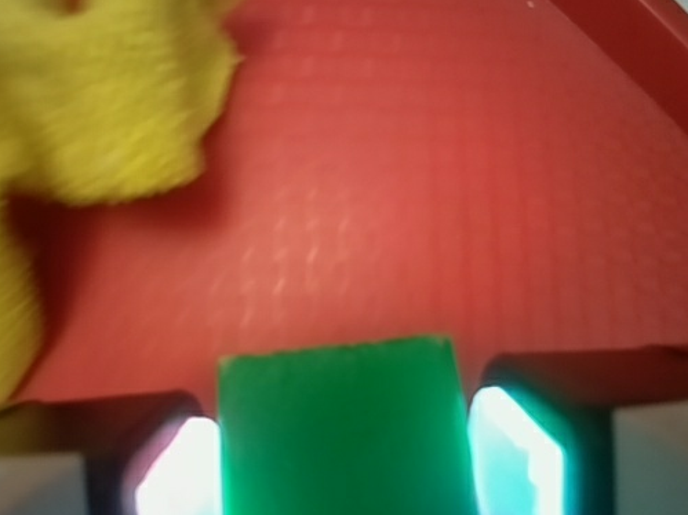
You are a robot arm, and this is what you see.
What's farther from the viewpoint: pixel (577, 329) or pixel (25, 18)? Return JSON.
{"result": "pixel (577, 329)"}
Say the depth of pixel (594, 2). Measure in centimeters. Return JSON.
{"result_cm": 12.8}
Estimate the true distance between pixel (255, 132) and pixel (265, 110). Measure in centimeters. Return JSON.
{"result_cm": 0.7}
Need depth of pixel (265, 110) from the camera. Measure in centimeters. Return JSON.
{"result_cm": 12.6}
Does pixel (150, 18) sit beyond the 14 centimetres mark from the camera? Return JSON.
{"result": false}
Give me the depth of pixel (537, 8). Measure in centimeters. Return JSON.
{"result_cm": 13.5}
